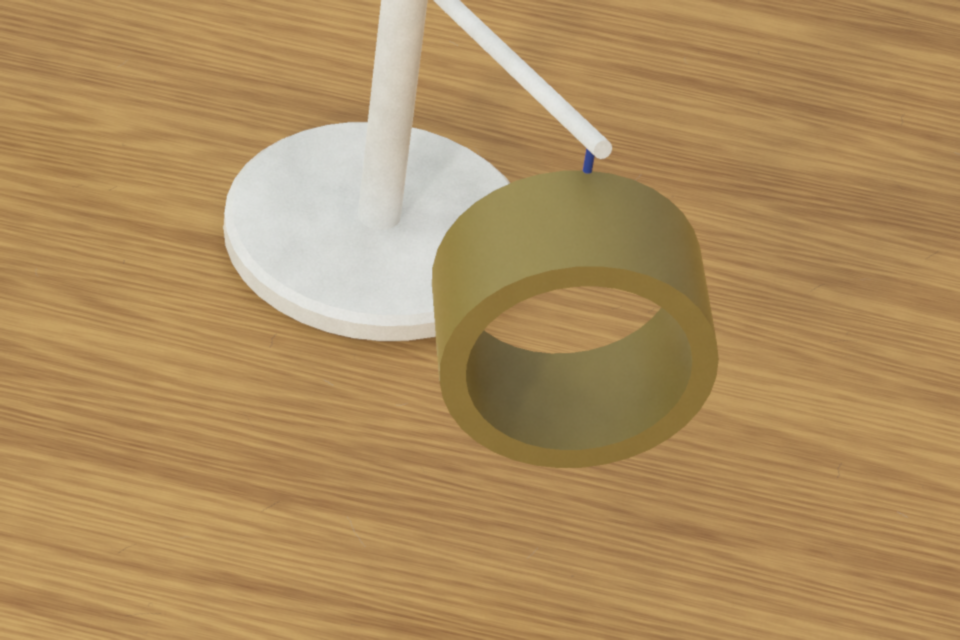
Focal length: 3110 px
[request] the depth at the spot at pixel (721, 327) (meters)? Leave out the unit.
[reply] 1.26
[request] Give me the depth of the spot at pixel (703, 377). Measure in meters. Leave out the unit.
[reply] 1.04
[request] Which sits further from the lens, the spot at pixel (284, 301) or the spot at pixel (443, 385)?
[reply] spot at pixel (284, 301)
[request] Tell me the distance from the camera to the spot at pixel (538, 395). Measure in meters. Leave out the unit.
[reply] 1.08
